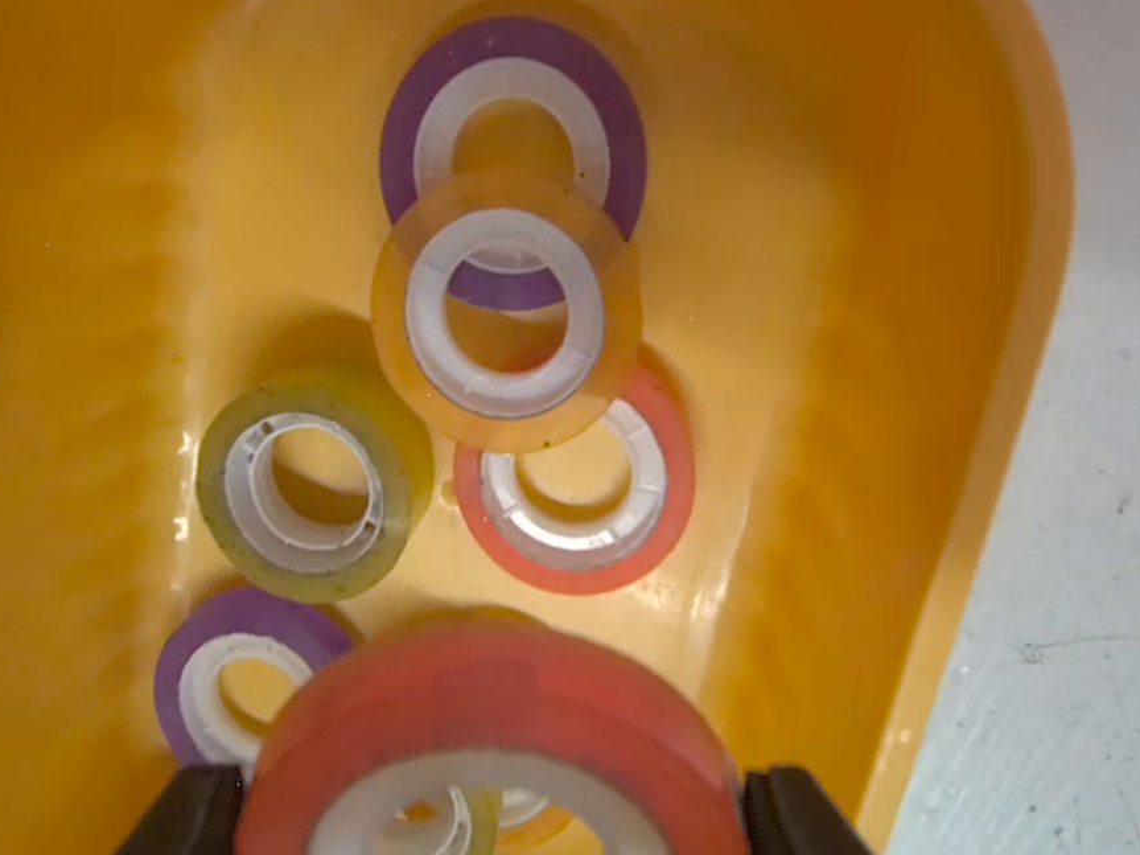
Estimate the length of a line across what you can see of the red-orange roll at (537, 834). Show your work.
Physical span ≈ 5.0 cm
Edges: (238, 834), (744, 834)
Span in pixels = 744 − 238 = 506 px
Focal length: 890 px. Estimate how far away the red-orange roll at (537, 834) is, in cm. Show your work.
Distance from the camera = focal length × physical span / span in pixels = 890 × 5.0 / 506 = 8.8 cm
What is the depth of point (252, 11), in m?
0.188
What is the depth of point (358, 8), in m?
0.185
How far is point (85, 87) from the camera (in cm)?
16.8
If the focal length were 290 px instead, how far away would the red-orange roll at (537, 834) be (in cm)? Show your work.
Distance from the camera = focal length × physical span / span in pixels = 290 × 5.0 / 506 = 2.9 cm
